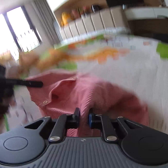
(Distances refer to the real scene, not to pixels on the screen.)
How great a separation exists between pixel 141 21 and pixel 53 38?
256.4cm

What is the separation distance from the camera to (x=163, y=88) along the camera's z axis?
0.18 metres

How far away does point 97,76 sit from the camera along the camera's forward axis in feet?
1.09

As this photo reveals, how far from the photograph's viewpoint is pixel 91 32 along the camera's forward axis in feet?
5.15

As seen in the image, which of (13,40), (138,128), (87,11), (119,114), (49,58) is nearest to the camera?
(138,128)

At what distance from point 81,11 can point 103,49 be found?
1.73 meters

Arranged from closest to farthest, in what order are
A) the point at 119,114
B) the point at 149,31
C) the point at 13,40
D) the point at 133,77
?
1. the point at 119,114
2. the point at 133,77
3. the point at 149,31
4. the point at 13,40

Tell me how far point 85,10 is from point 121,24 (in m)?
0.87

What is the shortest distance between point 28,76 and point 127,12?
1.51 metres

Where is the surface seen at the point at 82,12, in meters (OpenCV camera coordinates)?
(-0.024, -1.490, 1.601)

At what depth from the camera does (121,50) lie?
445mm

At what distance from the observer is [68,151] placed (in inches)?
1.74

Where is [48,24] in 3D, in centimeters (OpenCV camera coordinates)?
(-112.3, -195.7, 256.1)

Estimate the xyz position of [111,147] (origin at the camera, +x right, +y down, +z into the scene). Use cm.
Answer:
(1.7, 3.8, 4.7)

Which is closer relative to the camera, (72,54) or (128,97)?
(128,97)

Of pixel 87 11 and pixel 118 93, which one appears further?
pixel 87 11

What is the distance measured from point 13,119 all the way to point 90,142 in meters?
0.41

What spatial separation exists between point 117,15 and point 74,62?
1.21 metres

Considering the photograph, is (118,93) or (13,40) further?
(13,40)

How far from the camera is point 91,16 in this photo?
1360 mm

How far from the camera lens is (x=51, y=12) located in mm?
2422

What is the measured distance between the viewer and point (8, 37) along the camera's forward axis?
1912mm

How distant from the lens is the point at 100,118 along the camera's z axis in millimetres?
91
